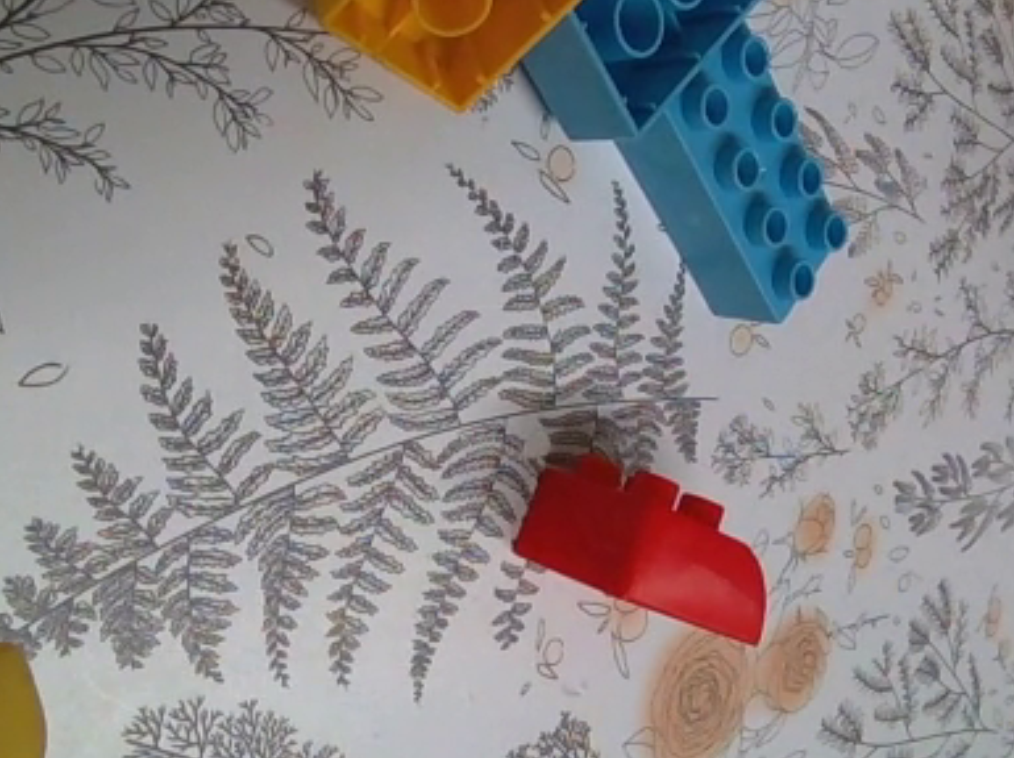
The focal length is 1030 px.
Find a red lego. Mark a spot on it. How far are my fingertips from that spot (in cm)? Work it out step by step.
Where the fingertips would meet: at (547, 682), depth ≈ 9.4 cm
Red lego: at (638, 551), depth ≈ 19.1 cm
Forward = object depth − fingertip depth = 19.1 − 9.4 = 9.7 cm
Right of the fingertips ≈ 1.9 cm
Down from the fingertips ≈ 1.1 cm
Total distance = √(forward² + right² + down²) = √(9.7² + 1.9² + 1.1²) = 9.9 cm
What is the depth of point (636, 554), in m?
0.191
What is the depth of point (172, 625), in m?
0.166
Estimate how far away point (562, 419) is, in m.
0.218
